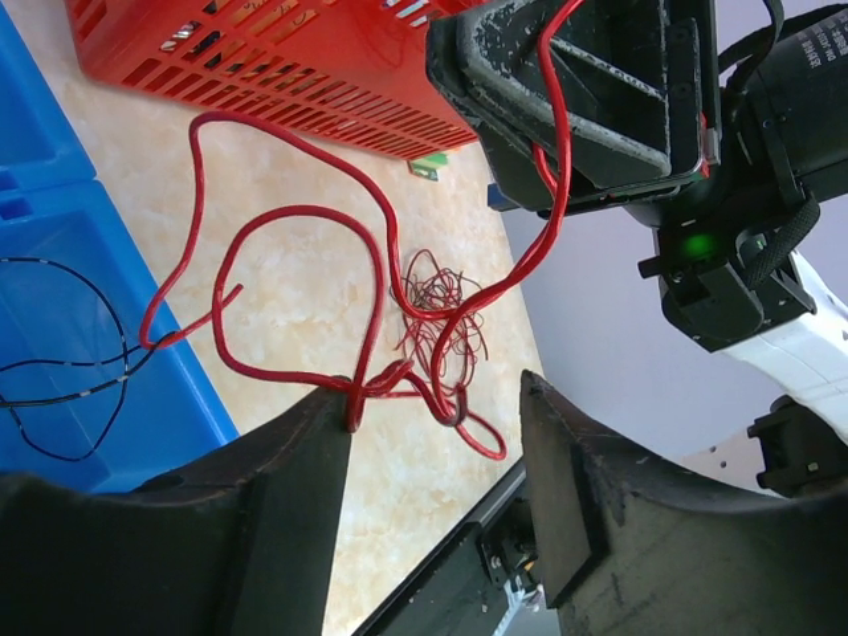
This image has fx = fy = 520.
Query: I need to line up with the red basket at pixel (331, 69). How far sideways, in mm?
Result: left by 74
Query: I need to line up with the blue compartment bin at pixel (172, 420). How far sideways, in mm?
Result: left by 126
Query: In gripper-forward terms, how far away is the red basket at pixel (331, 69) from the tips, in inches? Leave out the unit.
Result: 11
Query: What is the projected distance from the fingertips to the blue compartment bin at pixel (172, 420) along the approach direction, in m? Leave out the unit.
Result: 0.04
